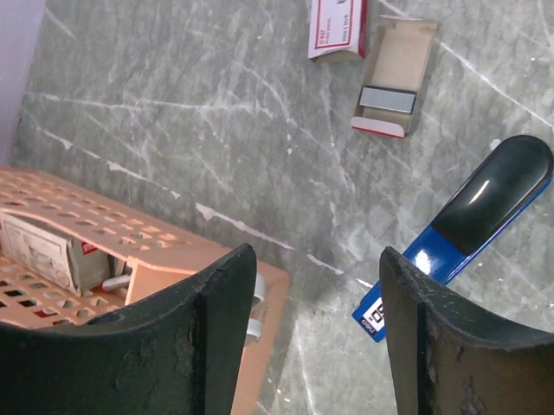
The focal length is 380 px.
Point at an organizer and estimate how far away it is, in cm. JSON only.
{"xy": [166, 252], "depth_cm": 25.1}
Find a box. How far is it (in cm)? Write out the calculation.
Pixel: (396, 67)
Opposite edges: (365, 67), (421, 82)
Apparent size = sqrt((421 - 365)^2 + (82 - 67)^2) = 58 px
Actual size ≈ 4.0 cm
Distance = focal length * actual size / apparent size = 380 * 4.0 / 58 = 26.2 cm
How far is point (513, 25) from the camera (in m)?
0.230
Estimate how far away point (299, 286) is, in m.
0.282
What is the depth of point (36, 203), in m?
0.284
